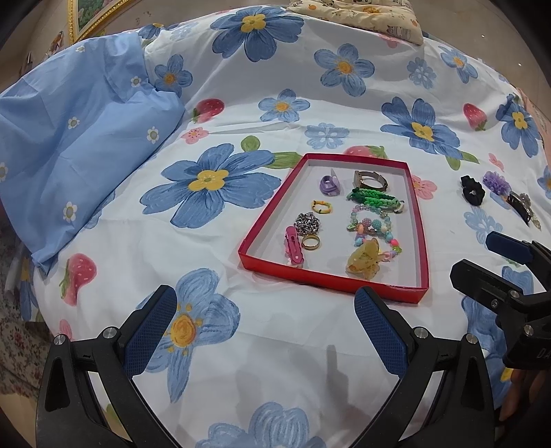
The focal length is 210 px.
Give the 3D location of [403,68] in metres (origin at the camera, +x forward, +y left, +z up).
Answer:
(0.412, -0.424, 0.489)

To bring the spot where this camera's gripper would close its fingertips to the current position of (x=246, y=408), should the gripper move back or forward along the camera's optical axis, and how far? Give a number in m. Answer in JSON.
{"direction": "back", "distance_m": 0.021}

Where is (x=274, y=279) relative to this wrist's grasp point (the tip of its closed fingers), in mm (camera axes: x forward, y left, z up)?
(98, -10, -23)

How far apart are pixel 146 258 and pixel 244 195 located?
7.39 inches

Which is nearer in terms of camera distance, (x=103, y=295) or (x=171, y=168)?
(x=103, y=295)

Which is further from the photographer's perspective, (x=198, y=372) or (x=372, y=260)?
(x=372, y=260)

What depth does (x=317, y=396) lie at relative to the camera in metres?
0.115

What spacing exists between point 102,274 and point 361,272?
1.164 ft

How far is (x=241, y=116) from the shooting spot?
56.3 centimetres

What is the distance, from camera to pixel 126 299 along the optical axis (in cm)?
21.6

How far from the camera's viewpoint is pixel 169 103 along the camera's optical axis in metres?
0.552

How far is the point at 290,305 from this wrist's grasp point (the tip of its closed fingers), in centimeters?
6.1

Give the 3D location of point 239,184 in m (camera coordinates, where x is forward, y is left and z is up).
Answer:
(0.384, 0.048, 0.078)

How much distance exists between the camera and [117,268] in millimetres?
255

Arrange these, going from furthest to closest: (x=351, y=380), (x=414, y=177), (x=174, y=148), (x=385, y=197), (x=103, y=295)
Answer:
(x=174, y=148) → (x=414, y=177) → (x=385, y=197) → (x=103, y=295) → (x=351, y=380)

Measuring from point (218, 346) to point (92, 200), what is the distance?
45.0 cm

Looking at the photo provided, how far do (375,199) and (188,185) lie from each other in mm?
344

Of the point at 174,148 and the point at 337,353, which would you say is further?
the point at 174,148

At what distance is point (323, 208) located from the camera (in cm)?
32.0

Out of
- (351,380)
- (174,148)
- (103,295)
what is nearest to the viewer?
(351,380)

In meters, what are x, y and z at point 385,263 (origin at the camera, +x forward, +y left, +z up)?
(0.220, -0.141, -0.043)

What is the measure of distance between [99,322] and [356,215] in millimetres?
386

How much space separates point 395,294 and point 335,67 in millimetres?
593

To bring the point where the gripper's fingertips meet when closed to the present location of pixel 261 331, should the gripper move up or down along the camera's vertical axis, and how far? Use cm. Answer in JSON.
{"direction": "down", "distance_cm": 5.0}

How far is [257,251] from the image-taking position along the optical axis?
0.886 feet

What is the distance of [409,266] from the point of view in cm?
20.7

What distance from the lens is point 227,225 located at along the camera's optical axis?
0.303 metres
